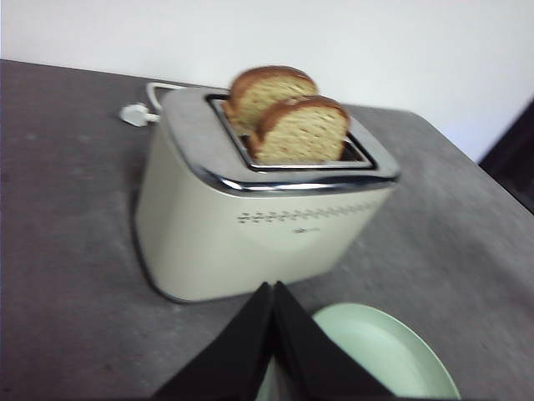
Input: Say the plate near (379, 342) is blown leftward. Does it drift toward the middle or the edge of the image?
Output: The middle
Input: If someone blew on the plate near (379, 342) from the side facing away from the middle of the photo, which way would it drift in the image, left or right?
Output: Left
